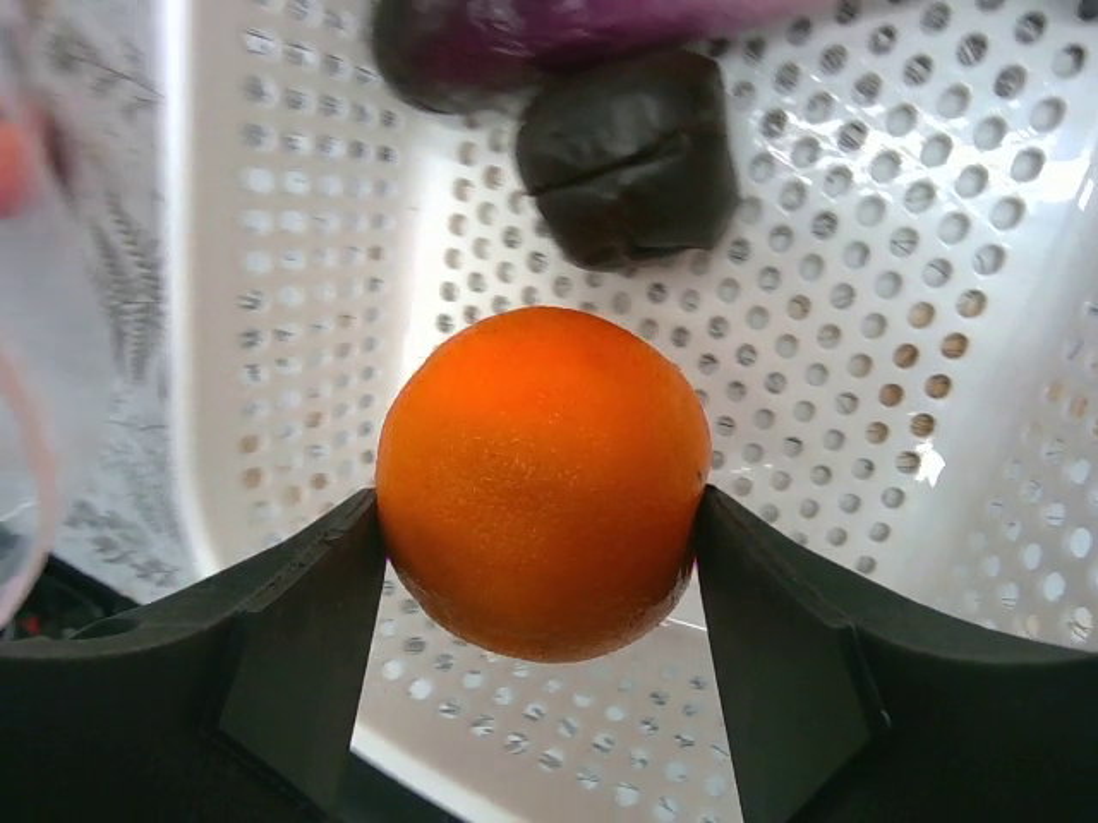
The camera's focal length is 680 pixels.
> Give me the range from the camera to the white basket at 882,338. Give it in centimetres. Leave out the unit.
19.1
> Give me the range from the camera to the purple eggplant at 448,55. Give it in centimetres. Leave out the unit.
17.8
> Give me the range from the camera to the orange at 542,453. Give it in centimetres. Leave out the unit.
11.6
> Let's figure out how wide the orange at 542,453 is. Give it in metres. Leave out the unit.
0.062
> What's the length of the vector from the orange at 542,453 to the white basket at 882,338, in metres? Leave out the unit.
0.125
